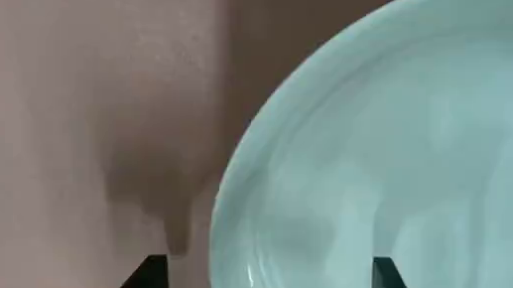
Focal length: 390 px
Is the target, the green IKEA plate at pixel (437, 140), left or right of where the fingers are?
Right, judging by the image.
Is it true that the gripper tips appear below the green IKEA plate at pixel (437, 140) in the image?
Yes.
